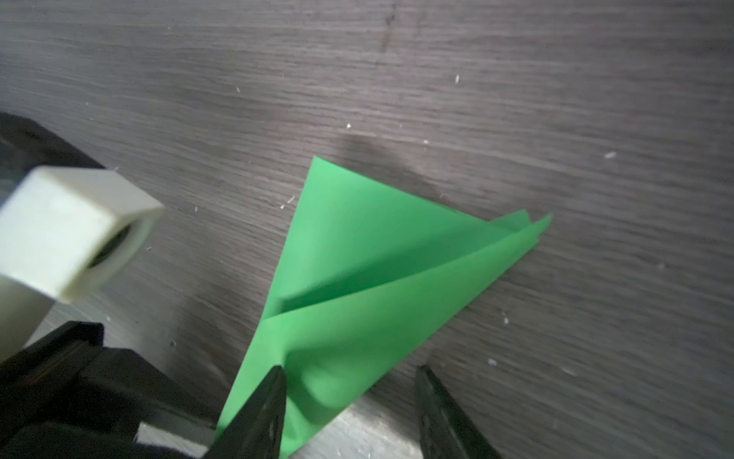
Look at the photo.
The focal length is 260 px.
* **depth reading for pixel column 577, row 329:** 8.1 centimeters.
* **pixel column 549, row 124/pixel column 360, row 137 farther from lens:** Pixel column 360, row 137.
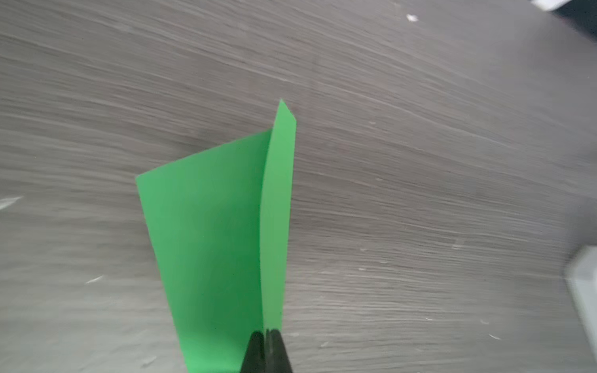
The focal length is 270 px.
* **depth reading for pixel column 517, row 202:** 31.6 centimeters.
* **pixel column 419, row 254/pixel column 349, row 301 farther from lens:** Pixel column 419, row 254.
